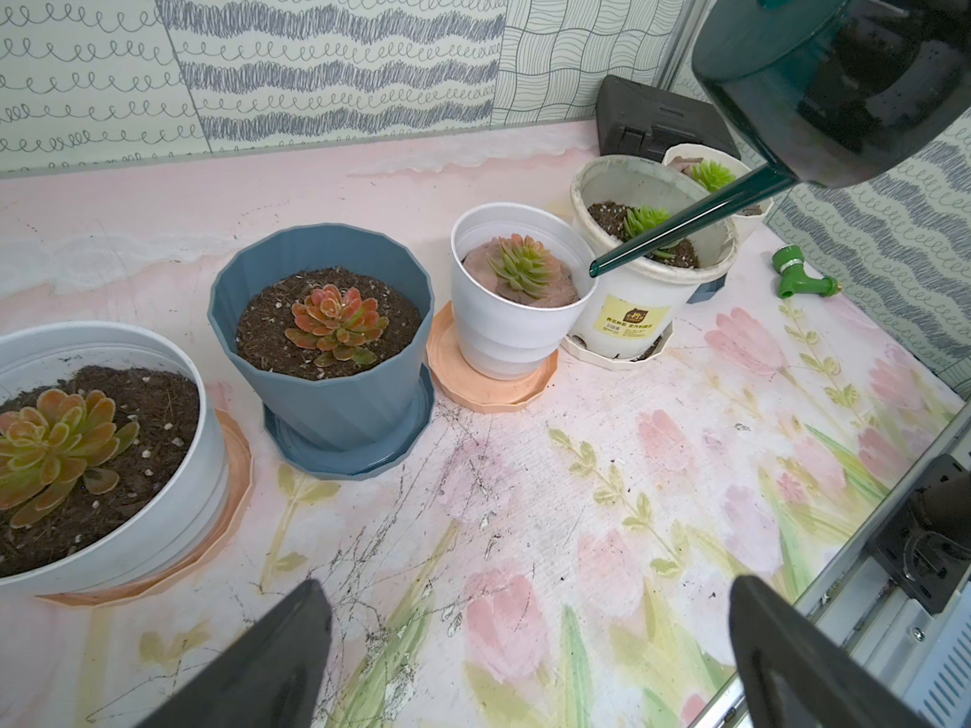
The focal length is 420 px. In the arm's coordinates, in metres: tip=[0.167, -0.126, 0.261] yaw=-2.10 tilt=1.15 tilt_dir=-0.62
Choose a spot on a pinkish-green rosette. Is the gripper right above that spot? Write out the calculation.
Pinkish-green rosette: at (525, 261)
Going straight down, the gripper lands at: (460, 681)
Offset right in the picture ≈ 0.019 m
Offset up in the picture ≈ 0.260 m
Picture right, in the arm's axes = (cos(yaw), sin(yaw)) = (cos(-2.10), sin(-2.10)) = (-0.505, -0.863)
Picture up, in the arm's axes = (-sin(yaw), cos(yaw)) = (0.863, -0.505)
Move = offset right × picture right + offset up × picture up = 0.019 × (-0.505, -0.863) + 0.260 × (0.863, -0.505) = (0.215, -0.148) m
Goal = tip + move = (0.167, -0.126) + (0.215, -0.148) = (0.382, -0.274) m
Distance to move = √(0.215² + (-0.148)²) = 0.261 m
Lined up (within 0.02 m)? 0.261 ≥ 0.02, so no
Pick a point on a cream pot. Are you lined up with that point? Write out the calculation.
Cream pot: at (643, 304)
Going straight down, the gripper lands at: (460, 681)
Offset right in the picture ≈ 0.137 m
Offset up in the picture ≈ 0.265 m
Picture right, in the arm's axes = (cos(yaw), sin(yaw)) = (cos(-2.10), sin(-2.10)) = (-0.505, -0.863)
Picture up, in the arm's axes = (-sin(yaw), cos(yaw)) = (0.863, -0.505)
Move = offset right × picture right + offset up × picture up = 0.137 × (-0.505, -0.863) + 0.265 × (0.863, -0.505) = (0.160, -0.252) m
Goal = tip + move = (0.167, -0.126) + (0.160, -0.252) = (0.327, -0.378) m
Distance to move = √(0.160² + (-0.252)²) = 0.299 m
Lined up (within 0.02 m)? 0.299 ≥ 0.02, so no
